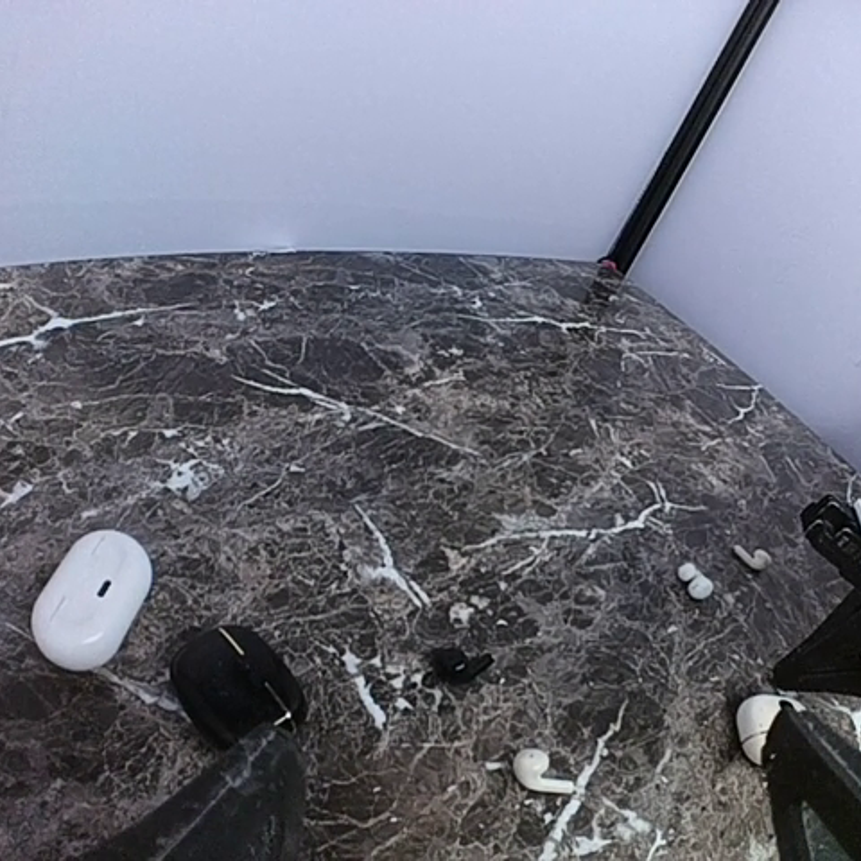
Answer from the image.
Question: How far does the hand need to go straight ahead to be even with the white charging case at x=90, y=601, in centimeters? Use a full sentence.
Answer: Measured along the approach axis, the fingertips are short of the white charging case at x=90, y=601 by 8.5 cm.

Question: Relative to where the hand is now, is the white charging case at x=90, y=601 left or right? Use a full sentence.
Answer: To center on the white charging case at x=90, y=601, the arm must translate left.

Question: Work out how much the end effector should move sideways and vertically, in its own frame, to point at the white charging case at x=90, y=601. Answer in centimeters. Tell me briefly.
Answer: Go 17.0 cm left and 5.0 cm down.

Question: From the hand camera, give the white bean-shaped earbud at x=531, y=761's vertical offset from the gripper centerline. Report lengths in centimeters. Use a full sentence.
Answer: To line the gripper up with the white bean-shaped earbud at x=531, y=761 in its own frame, it must move 13.9 cm down.

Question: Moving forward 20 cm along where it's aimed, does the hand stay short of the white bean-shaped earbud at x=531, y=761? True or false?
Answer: false

